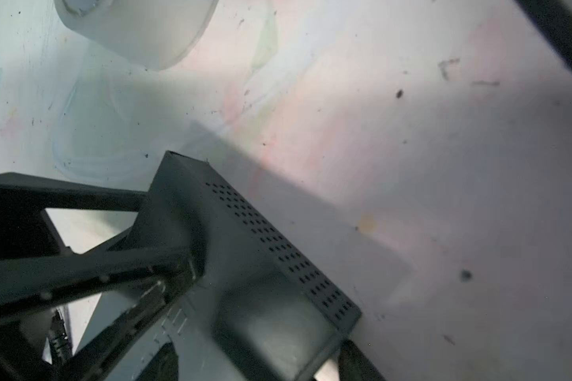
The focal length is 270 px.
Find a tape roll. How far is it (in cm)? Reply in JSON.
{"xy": [140, 3], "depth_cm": 12.4}
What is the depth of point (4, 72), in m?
0.34
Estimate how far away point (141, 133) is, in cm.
17.6
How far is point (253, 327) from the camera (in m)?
0.09
